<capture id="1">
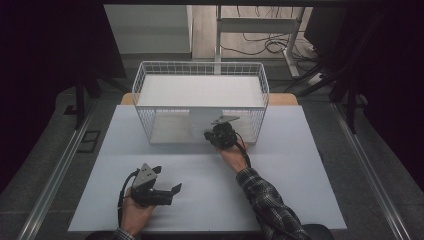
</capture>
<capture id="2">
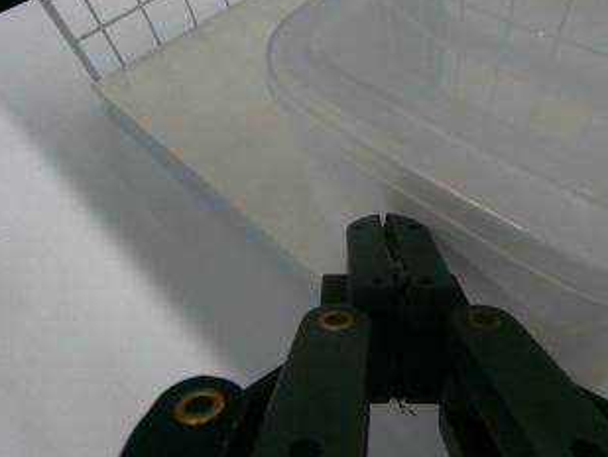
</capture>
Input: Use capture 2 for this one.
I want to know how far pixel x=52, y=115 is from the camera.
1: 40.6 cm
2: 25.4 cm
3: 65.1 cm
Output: 2
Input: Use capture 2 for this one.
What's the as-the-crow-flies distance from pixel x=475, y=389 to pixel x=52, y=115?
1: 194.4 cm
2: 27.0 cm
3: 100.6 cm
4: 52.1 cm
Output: 2
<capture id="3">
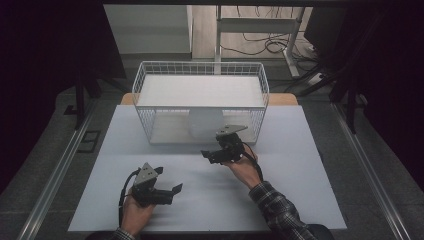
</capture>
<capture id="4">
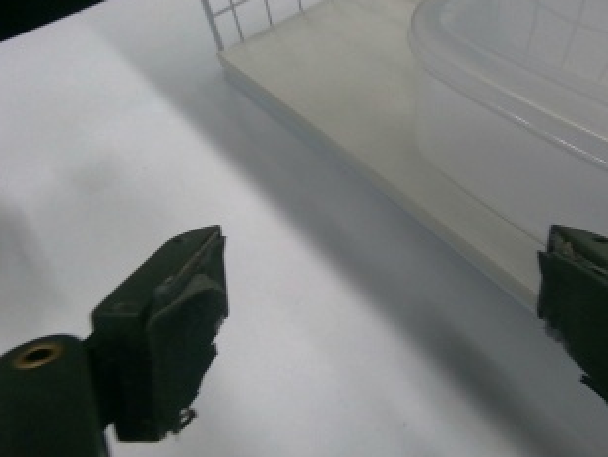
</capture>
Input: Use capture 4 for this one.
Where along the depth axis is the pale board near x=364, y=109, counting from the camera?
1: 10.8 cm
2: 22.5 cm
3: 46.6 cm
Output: 2
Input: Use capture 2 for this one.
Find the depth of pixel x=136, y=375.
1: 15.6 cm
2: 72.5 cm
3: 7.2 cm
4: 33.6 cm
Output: 1
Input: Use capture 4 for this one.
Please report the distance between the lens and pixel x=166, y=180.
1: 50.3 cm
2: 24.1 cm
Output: 2
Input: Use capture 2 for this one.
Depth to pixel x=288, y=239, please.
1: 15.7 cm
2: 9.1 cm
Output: 1
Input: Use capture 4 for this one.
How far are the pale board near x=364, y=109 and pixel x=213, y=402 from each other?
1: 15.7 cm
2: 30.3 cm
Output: 1
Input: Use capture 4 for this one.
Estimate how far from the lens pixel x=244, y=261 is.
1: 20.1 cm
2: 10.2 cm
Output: 1
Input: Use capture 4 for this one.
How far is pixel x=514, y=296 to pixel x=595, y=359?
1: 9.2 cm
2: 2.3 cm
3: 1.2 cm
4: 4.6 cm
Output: 1
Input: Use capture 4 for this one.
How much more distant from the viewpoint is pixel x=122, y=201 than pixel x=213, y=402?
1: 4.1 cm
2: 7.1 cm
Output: 2
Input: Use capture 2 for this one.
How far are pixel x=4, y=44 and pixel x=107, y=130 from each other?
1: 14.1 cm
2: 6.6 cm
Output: 1
